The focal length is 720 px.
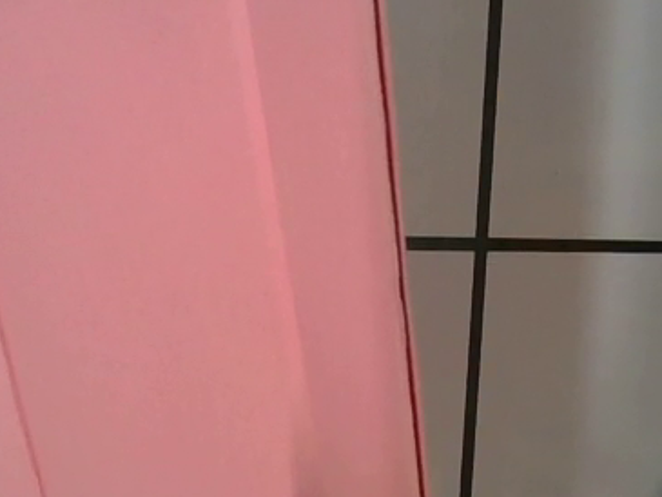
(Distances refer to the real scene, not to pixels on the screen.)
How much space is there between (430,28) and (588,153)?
6.0 cm

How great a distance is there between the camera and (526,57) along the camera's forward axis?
0.204 metres

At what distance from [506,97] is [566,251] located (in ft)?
0.161

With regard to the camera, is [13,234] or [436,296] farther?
[436,296]

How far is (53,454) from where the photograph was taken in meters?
0.178

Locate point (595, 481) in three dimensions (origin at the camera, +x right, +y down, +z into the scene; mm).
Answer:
(87, 76, 223)

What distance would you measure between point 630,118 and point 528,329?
70mm

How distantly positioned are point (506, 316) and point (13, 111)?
0.139 metres

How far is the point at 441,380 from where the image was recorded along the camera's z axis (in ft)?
0.680

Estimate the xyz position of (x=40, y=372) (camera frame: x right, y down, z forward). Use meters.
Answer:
(-0.069, 0.030, 0.174)

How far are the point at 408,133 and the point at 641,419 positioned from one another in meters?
0.121

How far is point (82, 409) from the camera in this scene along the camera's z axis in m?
0.171

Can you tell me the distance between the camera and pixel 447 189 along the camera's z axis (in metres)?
0.202

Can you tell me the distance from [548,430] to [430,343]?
51 millimetres

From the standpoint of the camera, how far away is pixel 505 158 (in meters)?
0.206

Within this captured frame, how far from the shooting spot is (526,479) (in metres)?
0.217

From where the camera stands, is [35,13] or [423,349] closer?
[35,13]

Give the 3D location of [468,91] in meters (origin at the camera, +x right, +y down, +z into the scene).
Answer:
(0.038, -0.043, 0.201)

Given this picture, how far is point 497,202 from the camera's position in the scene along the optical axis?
206mm

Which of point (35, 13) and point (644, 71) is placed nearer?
point (35, 13)

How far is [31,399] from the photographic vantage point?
0.582ft
